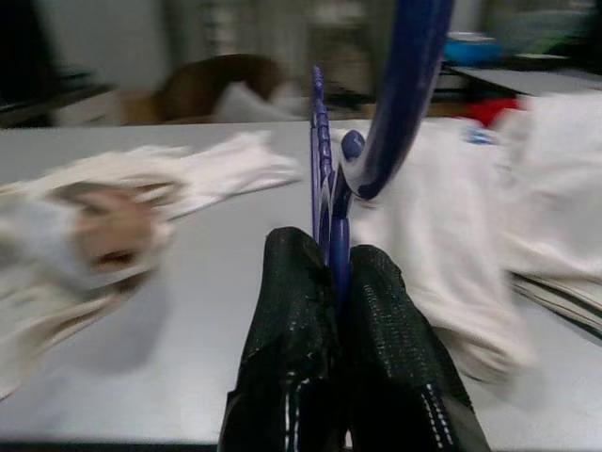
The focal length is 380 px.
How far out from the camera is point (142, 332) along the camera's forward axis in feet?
0.902

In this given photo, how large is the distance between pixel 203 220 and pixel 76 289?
0.152 metres

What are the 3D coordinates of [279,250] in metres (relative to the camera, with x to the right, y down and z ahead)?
(-0.004, 0.006, 0.082)

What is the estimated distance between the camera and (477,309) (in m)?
0.247

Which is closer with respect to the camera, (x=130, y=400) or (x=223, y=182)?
(x=130, y=400)

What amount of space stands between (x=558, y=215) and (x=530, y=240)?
0.032 meters

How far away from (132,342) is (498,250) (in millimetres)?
278

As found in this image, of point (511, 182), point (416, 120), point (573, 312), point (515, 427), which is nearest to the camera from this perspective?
point (416, 120)

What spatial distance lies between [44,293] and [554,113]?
49.2cm

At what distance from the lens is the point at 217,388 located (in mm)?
232

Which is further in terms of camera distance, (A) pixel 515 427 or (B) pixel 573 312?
(B) pixel 573 312

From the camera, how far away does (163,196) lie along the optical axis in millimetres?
430

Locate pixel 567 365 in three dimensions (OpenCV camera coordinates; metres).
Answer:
(0.167, 0.088, 0.237)

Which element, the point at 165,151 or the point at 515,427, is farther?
the point at 165,151

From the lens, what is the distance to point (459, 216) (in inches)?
12.47

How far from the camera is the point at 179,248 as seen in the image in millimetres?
374

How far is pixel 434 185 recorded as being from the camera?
349mm

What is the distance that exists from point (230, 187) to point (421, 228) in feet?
0.839

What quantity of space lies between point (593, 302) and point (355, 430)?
0.285 metres

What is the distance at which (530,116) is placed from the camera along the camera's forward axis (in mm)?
399

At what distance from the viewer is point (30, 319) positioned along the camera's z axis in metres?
0.279

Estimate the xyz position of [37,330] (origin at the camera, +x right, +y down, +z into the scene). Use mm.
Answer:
(-187, 76, 273)

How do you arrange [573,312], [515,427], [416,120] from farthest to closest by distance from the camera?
1. [573,312]
2. [515,427]
3. [416,120]
